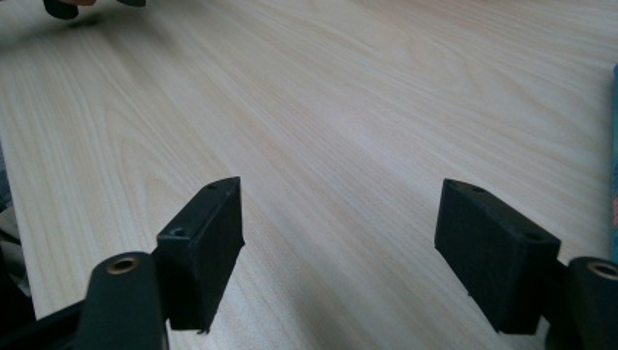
[INFO] measured depth of the point at (411, 257) (cm): 12.6
[INFO] real distance the point at (86, 156) to the point at (191, 289) (cm): 16.9
[INFO] the point at (401, 270) depth from viewpoint (cm): 12.4
